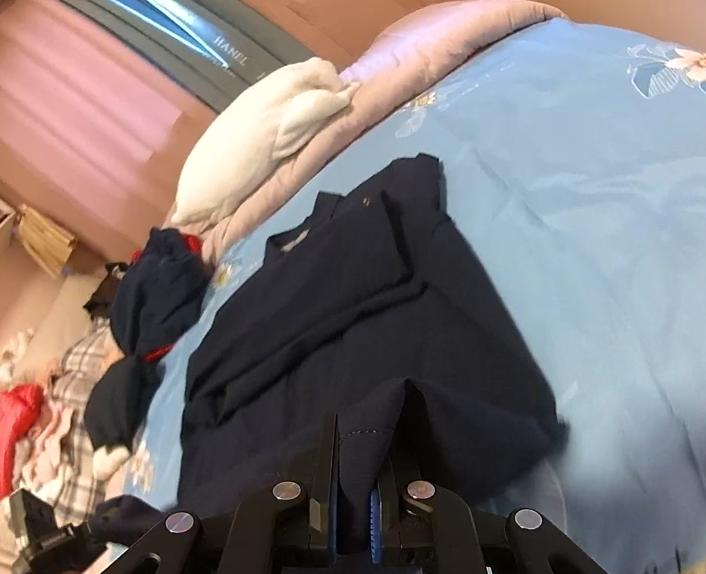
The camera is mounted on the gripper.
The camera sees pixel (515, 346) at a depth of 0.213 m.
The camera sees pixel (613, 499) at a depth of 0.117 m.
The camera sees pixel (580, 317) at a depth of 0.192 m.
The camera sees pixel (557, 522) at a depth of 0.131 m.
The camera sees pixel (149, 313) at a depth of 0.791 m.
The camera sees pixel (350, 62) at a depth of 1.204 m.
